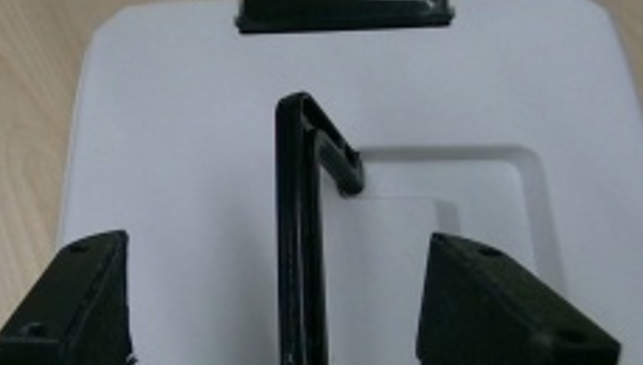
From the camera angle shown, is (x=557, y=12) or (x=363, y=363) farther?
(x=557, y=12)

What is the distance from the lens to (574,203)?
197 millimetres

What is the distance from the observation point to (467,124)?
0.207 m

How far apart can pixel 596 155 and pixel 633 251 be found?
0.101ft

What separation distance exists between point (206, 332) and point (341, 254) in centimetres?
4.9

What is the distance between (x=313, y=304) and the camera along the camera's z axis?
116mm

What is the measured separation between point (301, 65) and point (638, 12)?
13.3 cm

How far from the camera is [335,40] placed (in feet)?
0.710

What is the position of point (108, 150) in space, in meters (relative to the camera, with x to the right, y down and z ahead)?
(-0.071, -0.011, 0.196)

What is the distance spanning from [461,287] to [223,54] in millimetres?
145

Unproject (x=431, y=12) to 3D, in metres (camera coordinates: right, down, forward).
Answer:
(0.035, -0.057, 0.219)

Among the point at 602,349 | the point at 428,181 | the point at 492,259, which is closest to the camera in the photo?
the point at 602,349

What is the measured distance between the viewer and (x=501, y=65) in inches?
8.47

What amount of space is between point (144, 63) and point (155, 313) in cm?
8.8

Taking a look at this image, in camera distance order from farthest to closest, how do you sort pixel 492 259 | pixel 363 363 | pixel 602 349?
pixel 363 363 > pixel 492 259 > pixel 602 349

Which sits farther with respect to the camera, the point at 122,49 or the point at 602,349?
the point at 122,49

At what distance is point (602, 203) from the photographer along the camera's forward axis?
0.648ft

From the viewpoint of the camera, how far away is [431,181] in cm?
20.4

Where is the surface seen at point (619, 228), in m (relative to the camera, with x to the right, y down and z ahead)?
(0.085, 0.014, 0.195)

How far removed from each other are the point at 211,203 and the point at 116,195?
0.103ft

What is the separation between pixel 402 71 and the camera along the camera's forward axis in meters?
0.213

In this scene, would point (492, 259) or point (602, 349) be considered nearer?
point (602, 349)

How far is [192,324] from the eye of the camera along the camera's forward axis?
0.176m
